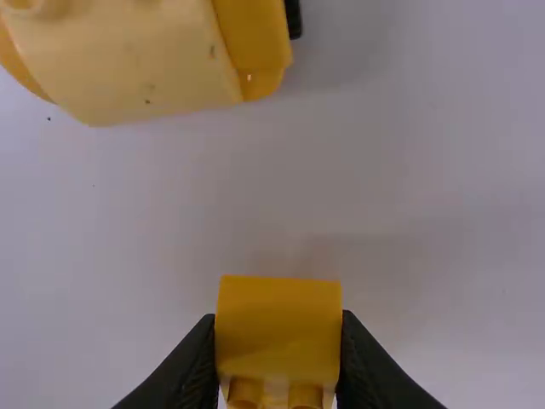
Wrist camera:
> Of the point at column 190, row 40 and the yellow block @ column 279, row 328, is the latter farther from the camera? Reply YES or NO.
YES
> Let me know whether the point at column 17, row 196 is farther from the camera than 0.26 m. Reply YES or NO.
NO
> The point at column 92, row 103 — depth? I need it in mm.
61 mm
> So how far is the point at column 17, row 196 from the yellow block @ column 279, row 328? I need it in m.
0.095 m
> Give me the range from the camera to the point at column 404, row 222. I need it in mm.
103 mm
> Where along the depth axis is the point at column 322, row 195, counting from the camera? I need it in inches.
3.9 in
